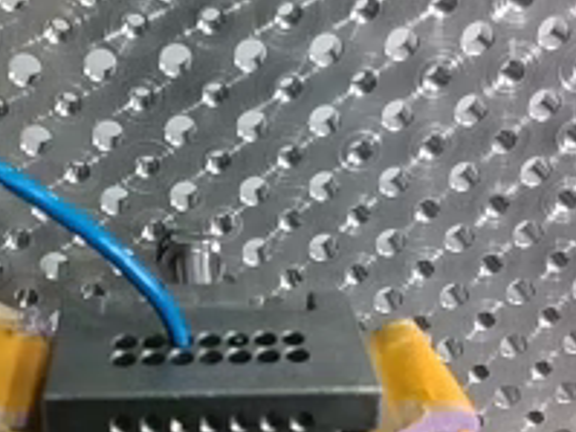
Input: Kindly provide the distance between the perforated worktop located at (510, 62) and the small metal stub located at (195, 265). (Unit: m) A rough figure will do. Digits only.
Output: 0.10
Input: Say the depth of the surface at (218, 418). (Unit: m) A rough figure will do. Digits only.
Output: 0.12
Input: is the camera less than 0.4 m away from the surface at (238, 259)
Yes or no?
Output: yes
